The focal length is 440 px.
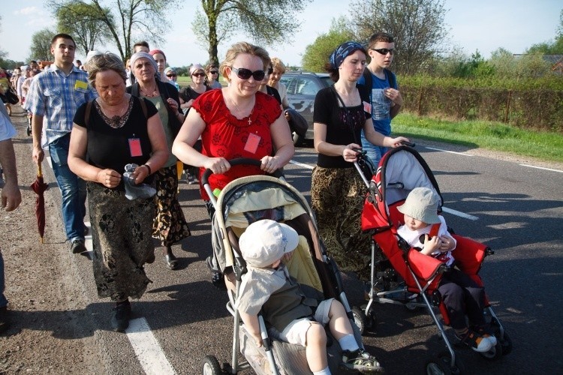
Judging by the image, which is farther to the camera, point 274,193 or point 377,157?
point 377,157

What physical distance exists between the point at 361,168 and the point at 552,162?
8489 millimetres

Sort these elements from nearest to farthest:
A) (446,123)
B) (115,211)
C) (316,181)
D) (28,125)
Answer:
(115,211) → (316,181) → (28,125) → (446,123)

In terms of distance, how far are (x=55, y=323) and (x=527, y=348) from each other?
3.65 metres

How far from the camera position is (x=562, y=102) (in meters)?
13.8

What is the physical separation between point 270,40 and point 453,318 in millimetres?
30402

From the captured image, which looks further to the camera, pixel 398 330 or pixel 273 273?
pixel 398 330

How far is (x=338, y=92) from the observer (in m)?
3.96

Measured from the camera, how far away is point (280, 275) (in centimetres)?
255

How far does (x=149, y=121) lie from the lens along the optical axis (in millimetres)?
3545

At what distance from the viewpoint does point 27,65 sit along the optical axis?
55.9ft

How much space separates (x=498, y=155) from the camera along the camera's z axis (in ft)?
36.5

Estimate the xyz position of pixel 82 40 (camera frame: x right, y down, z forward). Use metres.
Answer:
(-20.83, -15.40, 46.59)

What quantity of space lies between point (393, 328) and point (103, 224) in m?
2.43

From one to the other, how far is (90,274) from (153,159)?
171 cm

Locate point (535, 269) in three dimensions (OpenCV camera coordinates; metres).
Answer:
(2.62, 0.85, 4.59)

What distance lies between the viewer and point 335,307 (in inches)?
100

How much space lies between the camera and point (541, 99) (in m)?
14.4

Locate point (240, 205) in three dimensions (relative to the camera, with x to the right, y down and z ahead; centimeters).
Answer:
(-26, 12, 284)

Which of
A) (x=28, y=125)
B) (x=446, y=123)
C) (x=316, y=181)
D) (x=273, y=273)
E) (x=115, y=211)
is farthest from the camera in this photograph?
(x=446, y=123)

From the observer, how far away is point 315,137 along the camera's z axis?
3.94 meters

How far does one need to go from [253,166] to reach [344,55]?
1.37 meters

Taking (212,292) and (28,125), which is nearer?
(212,292)
